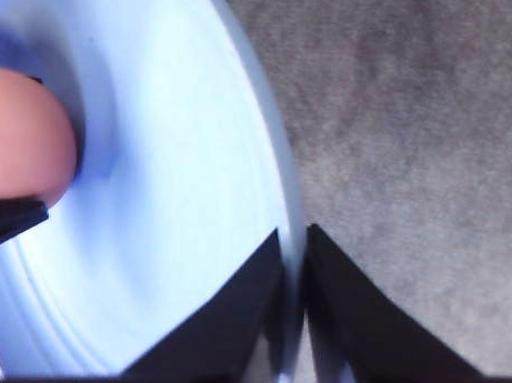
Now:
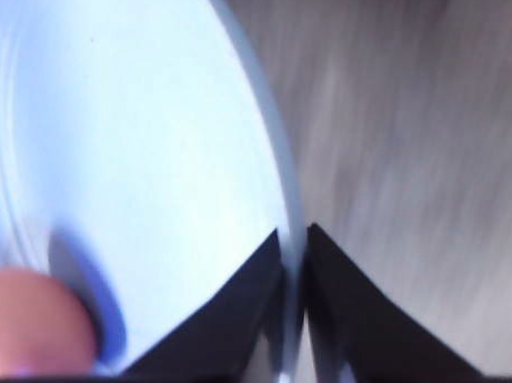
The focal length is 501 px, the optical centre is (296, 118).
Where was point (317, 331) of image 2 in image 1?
on the gripper
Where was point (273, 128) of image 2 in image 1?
moved
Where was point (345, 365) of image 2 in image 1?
on the gripper
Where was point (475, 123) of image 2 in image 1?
out of view
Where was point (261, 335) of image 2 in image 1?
on the gripper
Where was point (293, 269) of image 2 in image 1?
on the gripper
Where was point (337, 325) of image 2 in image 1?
on the gripper
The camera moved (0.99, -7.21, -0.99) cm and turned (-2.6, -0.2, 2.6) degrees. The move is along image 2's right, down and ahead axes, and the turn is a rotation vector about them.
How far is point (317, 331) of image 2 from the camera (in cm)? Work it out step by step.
Match in image 1: it moves with the camera, so can't triangulate
Depth ≈ 9.6 cm
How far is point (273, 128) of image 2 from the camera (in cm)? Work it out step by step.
Match in image 1: it moved, so can't triangulate
Depth ≈ 9.4 cm
